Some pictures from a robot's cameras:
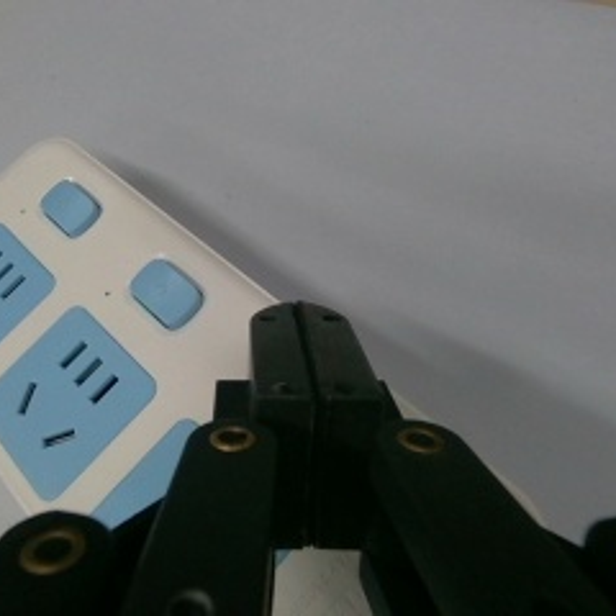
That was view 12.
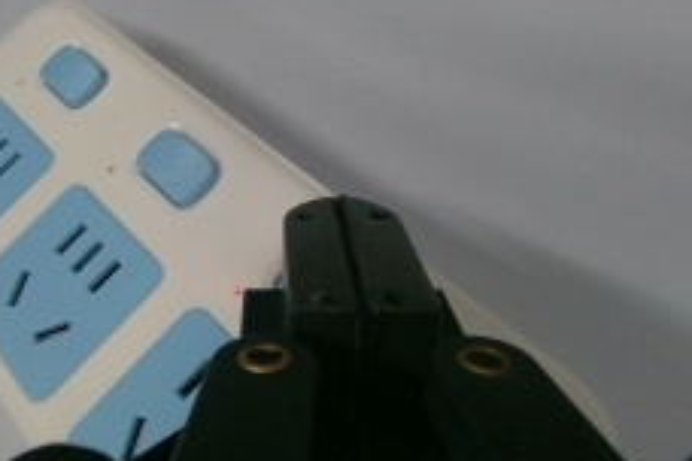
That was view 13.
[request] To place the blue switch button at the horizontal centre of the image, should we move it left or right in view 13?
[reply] right
